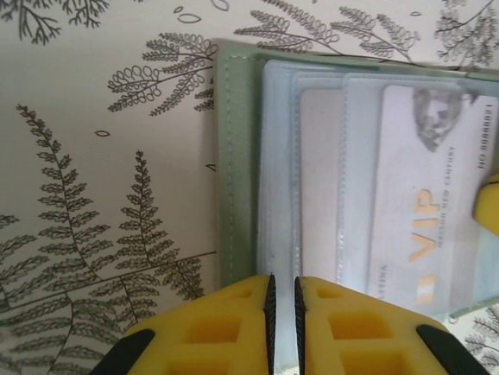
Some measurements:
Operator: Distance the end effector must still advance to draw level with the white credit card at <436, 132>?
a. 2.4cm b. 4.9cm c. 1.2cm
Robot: b.
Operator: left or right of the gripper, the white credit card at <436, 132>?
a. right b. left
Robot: a.
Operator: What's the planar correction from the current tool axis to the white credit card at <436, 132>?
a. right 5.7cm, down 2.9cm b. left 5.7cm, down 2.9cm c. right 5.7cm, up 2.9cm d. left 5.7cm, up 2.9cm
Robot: c.
